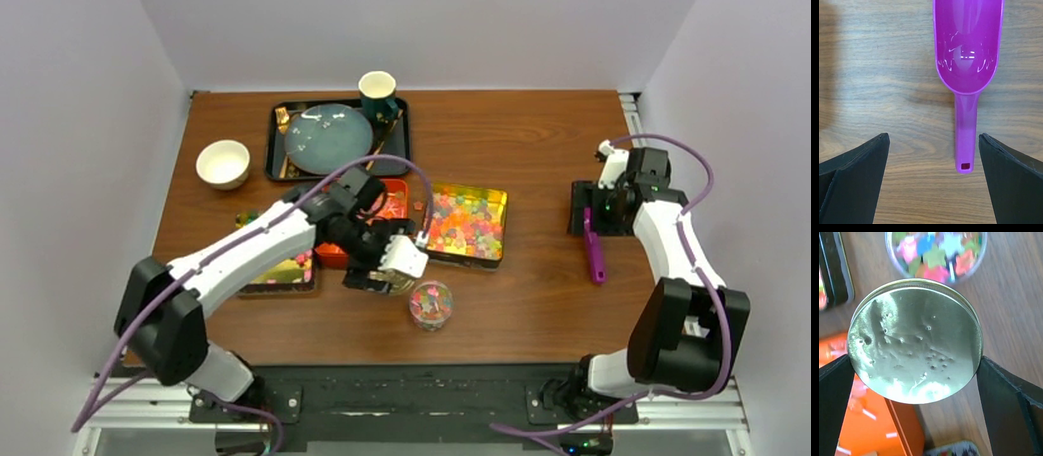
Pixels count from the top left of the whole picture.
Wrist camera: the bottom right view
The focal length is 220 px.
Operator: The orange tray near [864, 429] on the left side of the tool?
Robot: Yes
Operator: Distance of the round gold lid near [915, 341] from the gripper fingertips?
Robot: About 2.9 cm
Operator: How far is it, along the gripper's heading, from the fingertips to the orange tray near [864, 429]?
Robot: About 1.1 cm
